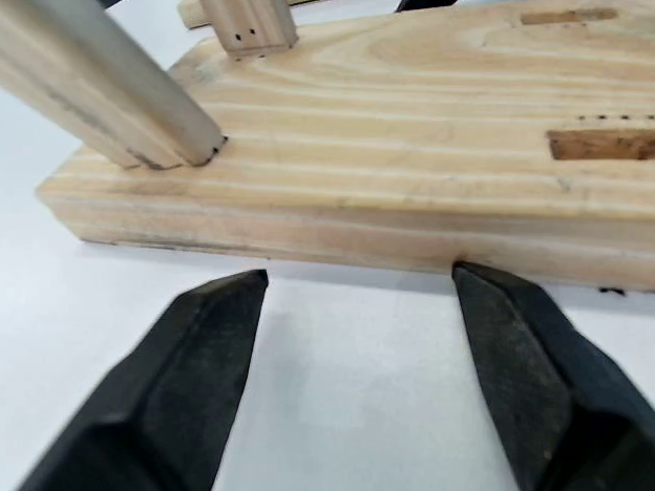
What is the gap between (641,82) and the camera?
0.318ft

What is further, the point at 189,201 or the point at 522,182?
the point at 189,201

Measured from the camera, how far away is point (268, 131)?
0.124 metres

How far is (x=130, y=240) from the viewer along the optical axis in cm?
14.6

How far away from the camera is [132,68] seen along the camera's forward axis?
3.77 inches

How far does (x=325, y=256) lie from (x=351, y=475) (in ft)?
0.219

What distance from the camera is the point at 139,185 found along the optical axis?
123mm

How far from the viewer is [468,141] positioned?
9.6 cm

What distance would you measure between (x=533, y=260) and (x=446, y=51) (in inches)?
3.78

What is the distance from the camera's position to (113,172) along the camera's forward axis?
0.436 feet

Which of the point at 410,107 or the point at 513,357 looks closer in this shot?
the point at 513,357

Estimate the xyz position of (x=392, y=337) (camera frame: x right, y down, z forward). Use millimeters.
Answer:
(20, 29, 97)

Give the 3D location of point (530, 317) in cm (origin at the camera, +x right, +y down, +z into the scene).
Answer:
(3.9, 1.4, 5.9)

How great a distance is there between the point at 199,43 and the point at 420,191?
18.8 cm

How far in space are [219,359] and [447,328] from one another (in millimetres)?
66

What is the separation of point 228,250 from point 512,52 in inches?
5.33

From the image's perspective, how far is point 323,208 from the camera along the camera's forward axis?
96 millimetres

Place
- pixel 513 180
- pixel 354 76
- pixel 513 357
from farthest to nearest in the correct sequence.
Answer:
1. pixel 354 76
2. pixel 513 180
3. pixel 513 357

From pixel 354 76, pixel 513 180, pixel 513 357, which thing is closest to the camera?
pixel 513 357

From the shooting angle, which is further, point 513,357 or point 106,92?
point 106,92

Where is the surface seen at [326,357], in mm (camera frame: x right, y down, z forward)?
(0, 35, 98)

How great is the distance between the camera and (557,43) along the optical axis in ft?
0.398

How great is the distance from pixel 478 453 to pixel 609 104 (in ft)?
0.354
